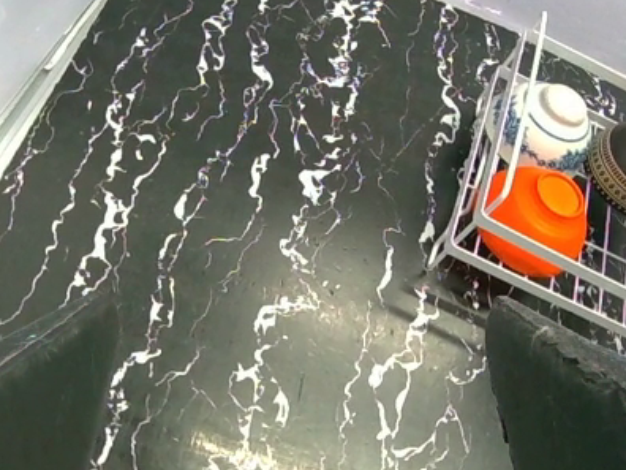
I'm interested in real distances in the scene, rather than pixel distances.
**Question:** Measure the spot at (365,138) to the spot at (334,385), straight line. A rough figure will do.
**Answer:** Around 266 millimetres.

**Question:** Measure the spot at (59,208) to the spot at (2,8), straight line. A rough figure will do.
**Answer:** Around 170 millimetres.

**Question:** Measure the spot at (29,420) to the spot at (35,201), straight line. A rough figure will do.
**Answer:** Around 456 millimetres.

**Question:** What's the distance to the spot at (2,8) from the camera position? A rough figure will do.
**Answer:** Around 502 millimetres.

**Question:** How far does the camera sit from the spot at (245,309)? A rough figure will do.
**Answer:** Around 524 millimetres.

**Question:** distance camera the spot at (59,208)
A rough figure will do.
**Answer:** Around 517 millimetres.

**Question:** Of the spot at (365,138) and the spot at (35,201), which sits deeper in the scene?
**Answer:** The spot at (365,138).

**Question:** Is it the spot at (334,385) or the spot at (29,420) that's closer to the camera?
**Answer:** The spot at (29,420).

